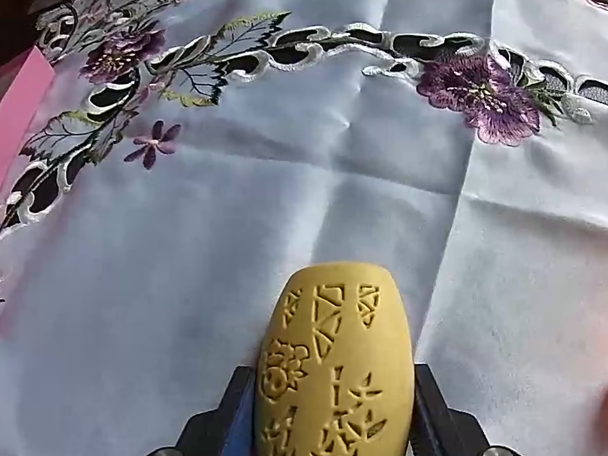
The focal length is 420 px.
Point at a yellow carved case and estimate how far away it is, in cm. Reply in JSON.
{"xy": [334, 375], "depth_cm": 10.0}
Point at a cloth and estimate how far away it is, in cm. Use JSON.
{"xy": [552, 166], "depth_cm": 15.1}
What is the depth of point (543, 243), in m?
0.136
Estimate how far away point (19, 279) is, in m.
0.161
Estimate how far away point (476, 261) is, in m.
0.136
